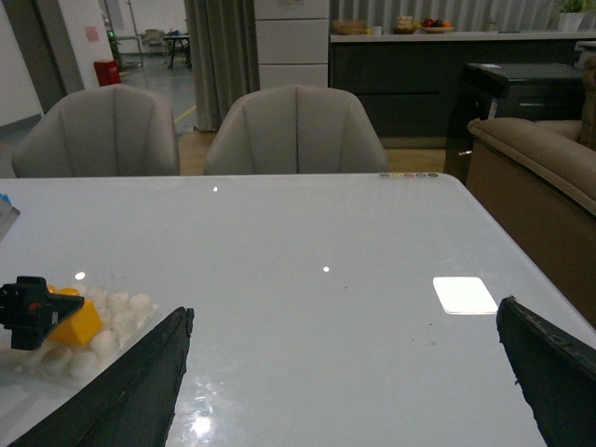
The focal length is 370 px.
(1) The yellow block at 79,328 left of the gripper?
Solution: Yes
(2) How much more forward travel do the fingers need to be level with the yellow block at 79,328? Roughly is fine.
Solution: About 20 cm
